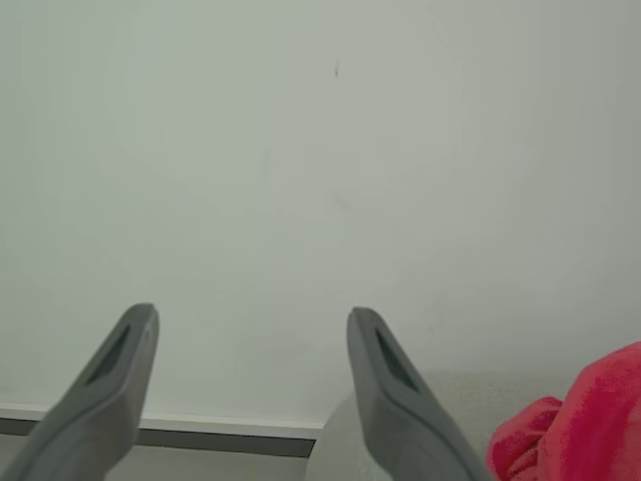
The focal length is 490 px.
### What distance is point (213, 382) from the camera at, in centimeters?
about 73 centimeters

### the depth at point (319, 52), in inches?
about 23 inches

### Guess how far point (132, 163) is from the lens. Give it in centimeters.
about 61 centimeters

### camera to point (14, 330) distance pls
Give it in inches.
about 27 inches

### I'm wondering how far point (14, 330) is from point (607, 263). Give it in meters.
about 0.86 meters

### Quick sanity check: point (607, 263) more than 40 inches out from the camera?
nope

